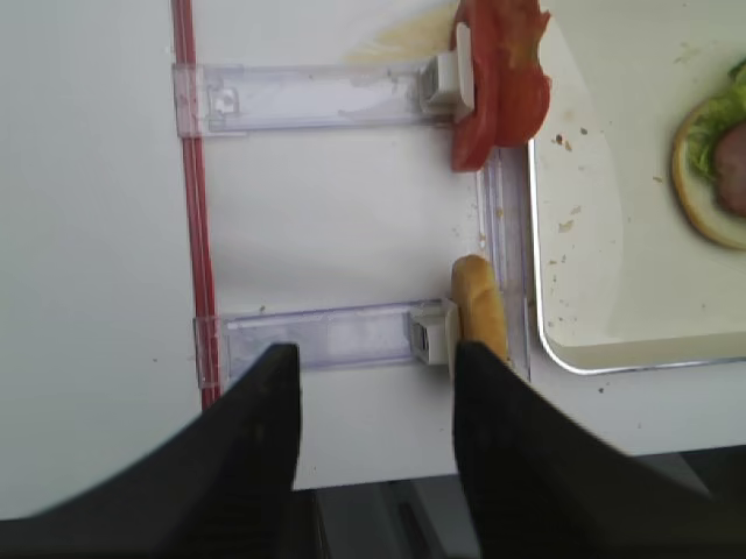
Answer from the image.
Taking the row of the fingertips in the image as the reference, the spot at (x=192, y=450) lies below it.
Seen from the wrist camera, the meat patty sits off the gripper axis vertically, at 4 mm up.
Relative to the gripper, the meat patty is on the right.
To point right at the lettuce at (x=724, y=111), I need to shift 193 mm to the right and 27 mm up.
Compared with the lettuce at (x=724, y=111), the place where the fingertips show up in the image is lower.
